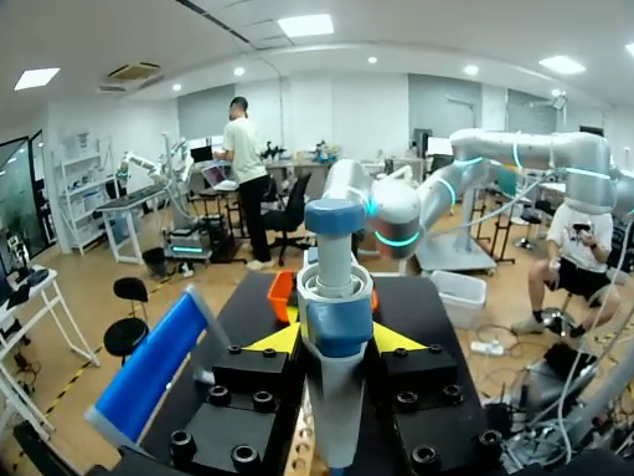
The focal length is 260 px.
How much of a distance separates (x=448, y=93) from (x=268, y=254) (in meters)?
4.87

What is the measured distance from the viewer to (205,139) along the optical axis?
5492 millimetres

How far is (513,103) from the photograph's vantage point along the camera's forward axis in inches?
163.32

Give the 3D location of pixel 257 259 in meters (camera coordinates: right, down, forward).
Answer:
(-0.605, 0.217, 2.629)

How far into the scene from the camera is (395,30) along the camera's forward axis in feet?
8.16

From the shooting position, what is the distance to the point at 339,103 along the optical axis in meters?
4.79

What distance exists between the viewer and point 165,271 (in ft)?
7.90

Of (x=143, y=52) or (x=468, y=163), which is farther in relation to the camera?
(x=143, y=52)

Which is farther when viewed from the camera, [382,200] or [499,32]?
[499,32]

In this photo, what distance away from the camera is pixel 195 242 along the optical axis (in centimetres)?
257.4

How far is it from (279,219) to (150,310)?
153.3 centimetres

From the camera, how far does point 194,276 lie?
8.065 feet

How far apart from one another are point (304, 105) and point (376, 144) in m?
1.67

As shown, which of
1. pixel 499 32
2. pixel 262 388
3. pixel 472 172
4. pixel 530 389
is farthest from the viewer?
pixel 499 32

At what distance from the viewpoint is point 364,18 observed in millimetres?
2194

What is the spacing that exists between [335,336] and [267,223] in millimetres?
2548

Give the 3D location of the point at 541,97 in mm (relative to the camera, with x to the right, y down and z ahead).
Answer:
(5317, -3304, 3859)

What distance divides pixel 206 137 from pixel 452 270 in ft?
18.73

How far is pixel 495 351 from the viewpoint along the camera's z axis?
1.29 metres

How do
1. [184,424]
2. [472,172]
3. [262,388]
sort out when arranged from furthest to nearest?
1. [472,172]
2. [184,424]
3. [262,388]

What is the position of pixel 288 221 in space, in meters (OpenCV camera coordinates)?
(-0.281, -0.157, 2.590)

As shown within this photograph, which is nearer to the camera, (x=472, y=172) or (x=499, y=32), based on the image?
(x=472, y=172)

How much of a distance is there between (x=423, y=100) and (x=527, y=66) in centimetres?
238.5
